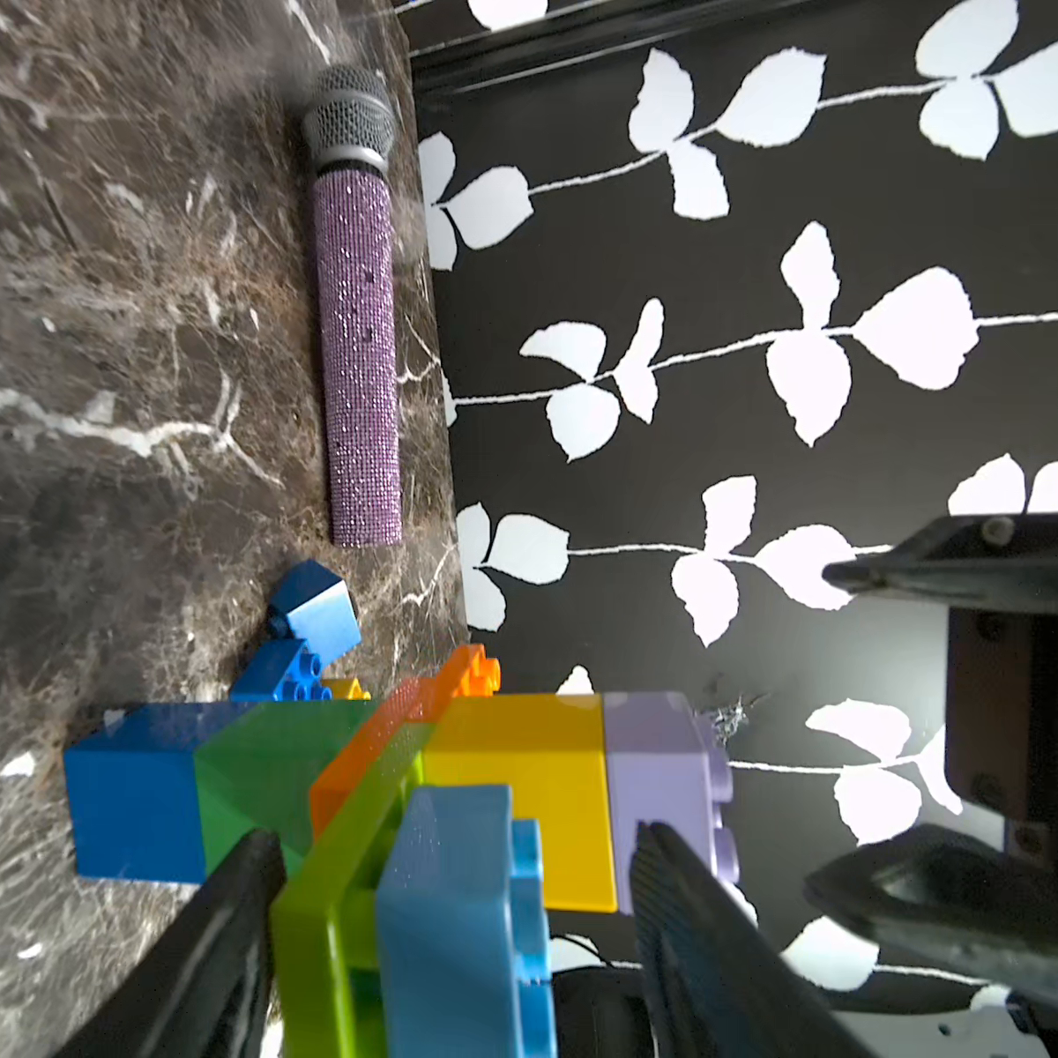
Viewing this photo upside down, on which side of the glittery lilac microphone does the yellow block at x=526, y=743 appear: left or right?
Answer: Left.
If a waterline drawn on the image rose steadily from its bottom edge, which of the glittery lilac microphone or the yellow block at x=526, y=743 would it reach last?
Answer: The glittery lilac microphone.
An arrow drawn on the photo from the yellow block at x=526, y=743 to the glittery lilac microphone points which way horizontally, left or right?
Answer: Left.
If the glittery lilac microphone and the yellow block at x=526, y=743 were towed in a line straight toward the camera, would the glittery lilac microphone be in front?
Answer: No.
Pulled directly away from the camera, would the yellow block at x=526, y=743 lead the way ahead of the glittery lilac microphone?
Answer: No.
